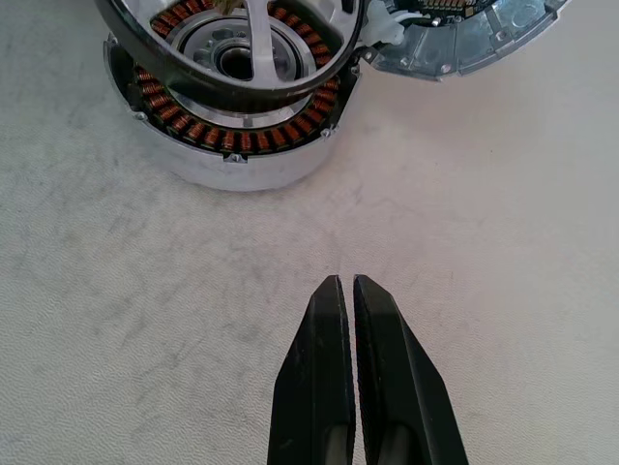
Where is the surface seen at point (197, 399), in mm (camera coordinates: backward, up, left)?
(-125, -55, 35)

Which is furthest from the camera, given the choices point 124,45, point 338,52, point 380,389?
point 338,52

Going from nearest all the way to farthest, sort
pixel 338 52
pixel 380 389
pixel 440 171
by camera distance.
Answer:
pixel 380 389 → pixel 338 52 → pixel 440 171

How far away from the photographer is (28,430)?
4.41 inches

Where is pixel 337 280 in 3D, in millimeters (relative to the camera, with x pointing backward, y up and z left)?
(-92, -12, -8)

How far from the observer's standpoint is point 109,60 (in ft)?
0.424

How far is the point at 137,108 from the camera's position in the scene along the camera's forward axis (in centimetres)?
12.7

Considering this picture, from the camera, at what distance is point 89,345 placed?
0.406 ft

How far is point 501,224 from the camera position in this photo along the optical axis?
17.8cm

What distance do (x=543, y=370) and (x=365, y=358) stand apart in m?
0.120

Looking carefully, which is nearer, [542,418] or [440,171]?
[542,418]

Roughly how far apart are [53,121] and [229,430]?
0.134 metres

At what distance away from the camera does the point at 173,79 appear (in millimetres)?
112

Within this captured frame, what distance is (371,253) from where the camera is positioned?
0.518ft

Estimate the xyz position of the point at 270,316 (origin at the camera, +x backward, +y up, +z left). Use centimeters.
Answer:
(-14.0, -3.1, 1.2)

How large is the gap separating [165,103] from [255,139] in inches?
1.33

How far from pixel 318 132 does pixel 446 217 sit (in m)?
0.073

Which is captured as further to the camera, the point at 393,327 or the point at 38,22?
the point at 38,22

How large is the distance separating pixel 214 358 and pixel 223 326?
11 mm

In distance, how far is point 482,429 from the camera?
0.138 metres

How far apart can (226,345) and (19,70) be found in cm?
14.0

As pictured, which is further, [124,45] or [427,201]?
[427,201]

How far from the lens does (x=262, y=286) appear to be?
14.4 centimetres
